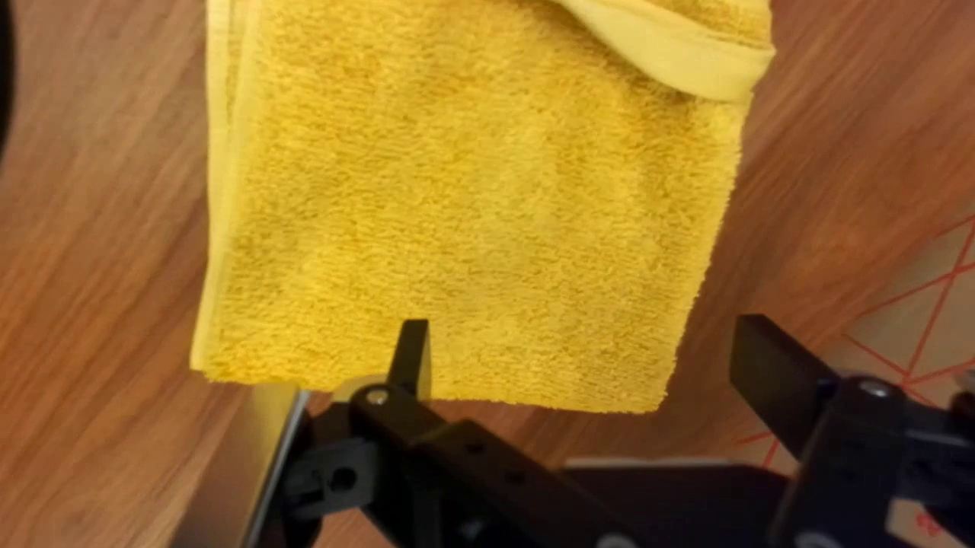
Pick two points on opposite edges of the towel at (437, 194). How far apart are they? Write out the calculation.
Actual size ≈ 19.4 cm
Edges: (208, 184), (725, 208)
Size in the image = sqrt((725 - 208)^2 + (208 - 184)^2) = 518 px
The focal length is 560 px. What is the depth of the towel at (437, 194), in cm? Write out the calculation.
Depth = focal length * actual size / size in the image = 560 * 19.4 / 518 = 21.0 cm
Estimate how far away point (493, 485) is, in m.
0.083
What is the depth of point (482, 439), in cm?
9.3
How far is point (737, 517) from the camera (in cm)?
8.5
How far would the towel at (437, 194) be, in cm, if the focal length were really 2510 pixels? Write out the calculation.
Depth = focal length * actual size / size in the image = 2510 * 19.4 / 518 = 94.0 cm
